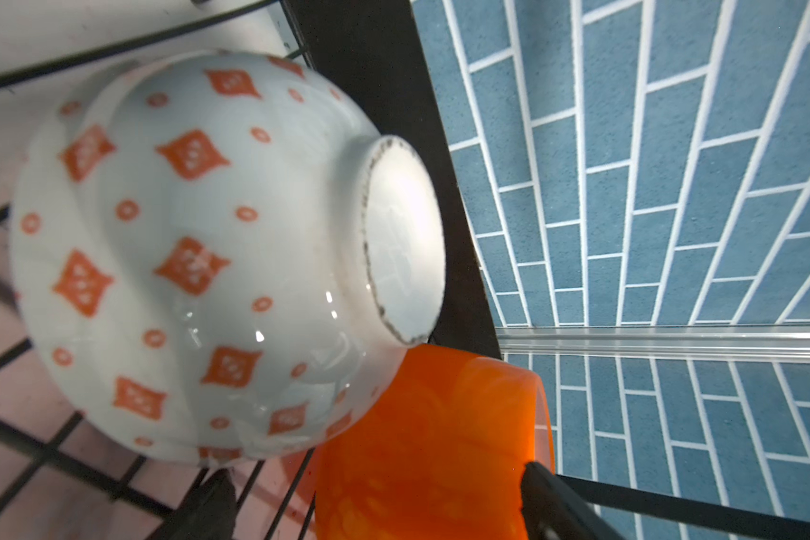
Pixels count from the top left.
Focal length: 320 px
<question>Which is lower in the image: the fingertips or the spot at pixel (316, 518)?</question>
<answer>the spot at pixel (316, 518)</answer>
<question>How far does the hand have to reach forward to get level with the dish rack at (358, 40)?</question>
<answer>81 mm</answer>
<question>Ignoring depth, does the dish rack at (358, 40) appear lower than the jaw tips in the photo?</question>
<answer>no</answer>
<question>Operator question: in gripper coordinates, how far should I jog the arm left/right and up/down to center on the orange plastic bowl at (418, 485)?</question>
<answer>right 18 mm and down 24 mm</answer>
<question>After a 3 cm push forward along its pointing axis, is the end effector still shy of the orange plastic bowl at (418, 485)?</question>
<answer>no</answer>
